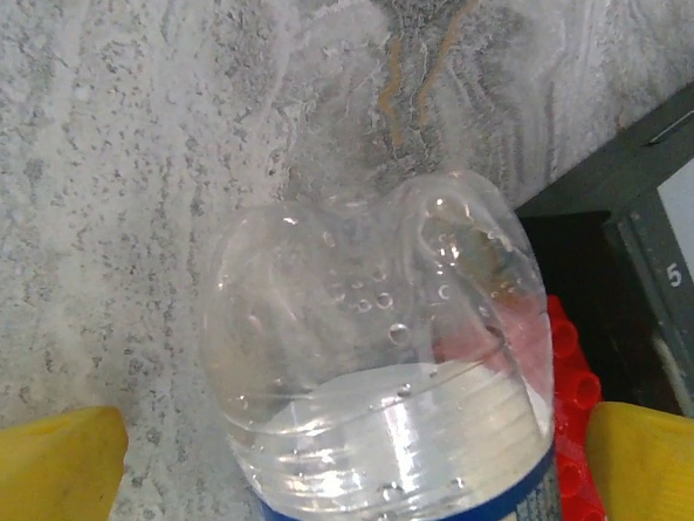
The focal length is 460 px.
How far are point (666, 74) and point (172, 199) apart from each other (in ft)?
0.55

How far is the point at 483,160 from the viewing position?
132mm

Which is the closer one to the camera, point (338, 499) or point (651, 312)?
point (338, 499)

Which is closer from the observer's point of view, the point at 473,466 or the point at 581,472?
the point at 473,466

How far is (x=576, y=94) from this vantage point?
5.64 inches

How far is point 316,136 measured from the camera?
0.374 ft

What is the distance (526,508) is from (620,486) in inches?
1.06

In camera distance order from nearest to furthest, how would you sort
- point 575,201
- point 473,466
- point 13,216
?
point 473,466 → point 13,216 → point 575,201

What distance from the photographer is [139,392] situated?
10.1 centimetres

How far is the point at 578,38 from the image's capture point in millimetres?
143

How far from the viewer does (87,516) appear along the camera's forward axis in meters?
0.08

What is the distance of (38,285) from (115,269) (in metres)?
0.01

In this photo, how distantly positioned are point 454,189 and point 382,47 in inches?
1.64

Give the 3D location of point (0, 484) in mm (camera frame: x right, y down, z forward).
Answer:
(-49, 31, 64)

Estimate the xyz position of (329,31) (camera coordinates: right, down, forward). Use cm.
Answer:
(-0.4, -5.8, 11.4)

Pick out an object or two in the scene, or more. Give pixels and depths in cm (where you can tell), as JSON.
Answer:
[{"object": "red cap", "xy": [568, 444], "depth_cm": 11.7}, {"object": "clear bottle", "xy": [373, 363]}]

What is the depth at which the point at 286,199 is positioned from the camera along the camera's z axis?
112 mm

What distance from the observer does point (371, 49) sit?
0.12 metres
